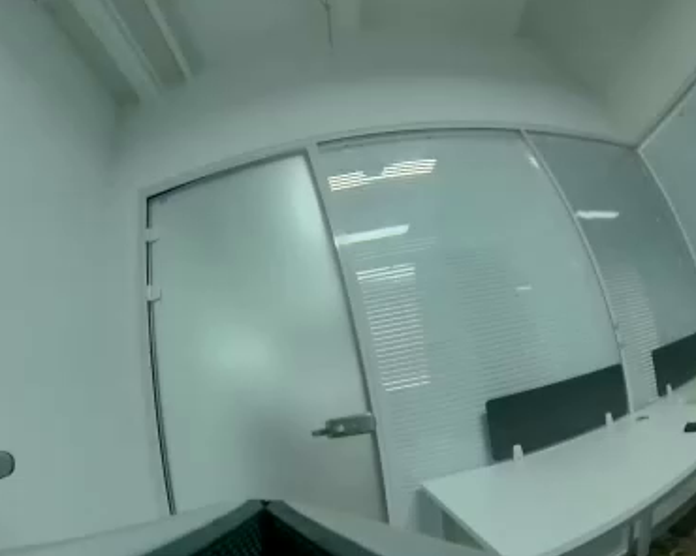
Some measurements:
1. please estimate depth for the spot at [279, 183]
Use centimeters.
Somewhere near 135.4 centimeters.
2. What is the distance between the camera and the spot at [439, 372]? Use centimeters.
The camera is 104.3 centimeters from the spot at [439, 372].
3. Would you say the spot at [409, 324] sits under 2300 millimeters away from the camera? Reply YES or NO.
YES
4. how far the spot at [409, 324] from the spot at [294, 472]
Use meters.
Roughly 0.713 meters in a straight line.
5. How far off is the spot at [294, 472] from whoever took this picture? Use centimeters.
Roughly 85.7 centimeters.
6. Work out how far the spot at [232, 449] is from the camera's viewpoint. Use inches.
Looks like 34.2 inches.
